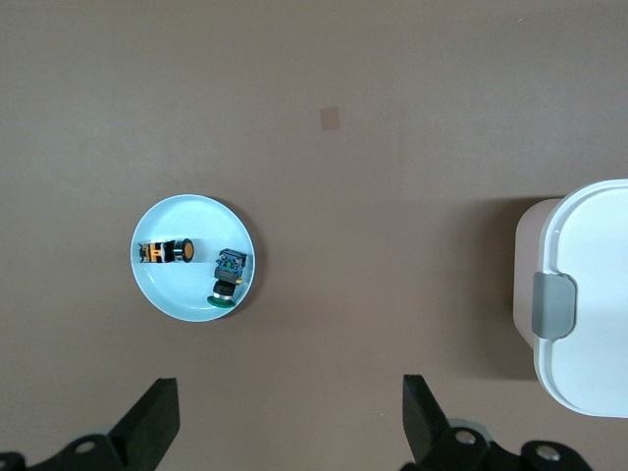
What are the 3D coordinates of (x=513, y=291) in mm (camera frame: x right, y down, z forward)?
(268, 71, 516)

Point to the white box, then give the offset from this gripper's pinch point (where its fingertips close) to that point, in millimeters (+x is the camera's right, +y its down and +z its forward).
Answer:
(589, 293), offset (272, -10, 198)

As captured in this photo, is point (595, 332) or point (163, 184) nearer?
point (595, 332)

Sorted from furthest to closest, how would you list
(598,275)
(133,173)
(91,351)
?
(91,351) → (133,173) → (598,275)

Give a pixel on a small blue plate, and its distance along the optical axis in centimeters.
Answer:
[187,211], 54.8 centimeters

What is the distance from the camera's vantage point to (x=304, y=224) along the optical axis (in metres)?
0.535

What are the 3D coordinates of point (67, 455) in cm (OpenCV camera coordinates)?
(-6.6, 5.7, 10.0)

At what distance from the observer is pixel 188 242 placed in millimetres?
535

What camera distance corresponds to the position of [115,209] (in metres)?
0.562

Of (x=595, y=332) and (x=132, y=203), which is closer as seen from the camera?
(x=595, y=332)

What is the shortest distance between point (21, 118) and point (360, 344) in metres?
0.602

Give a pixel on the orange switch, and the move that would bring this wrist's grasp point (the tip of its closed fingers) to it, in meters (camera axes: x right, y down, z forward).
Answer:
[167,252], offset (-0.196, -0.044, 0.357)

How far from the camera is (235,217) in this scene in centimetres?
52.6

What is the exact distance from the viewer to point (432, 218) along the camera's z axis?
516 millimetres

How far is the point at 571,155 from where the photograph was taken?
0.486 m

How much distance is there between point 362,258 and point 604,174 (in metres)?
0.330

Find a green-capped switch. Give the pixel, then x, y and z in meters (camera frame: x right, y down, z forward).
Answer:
(229, 279), at (-0.122, 0.055, 0.526)

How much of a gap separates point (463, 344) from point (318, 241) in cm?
25.1

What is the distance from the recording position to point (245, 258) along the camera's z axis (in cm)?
53.9

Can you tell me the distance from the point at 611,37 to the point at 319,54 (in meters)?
0.360

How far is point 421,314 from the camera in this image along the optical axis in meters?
0.535
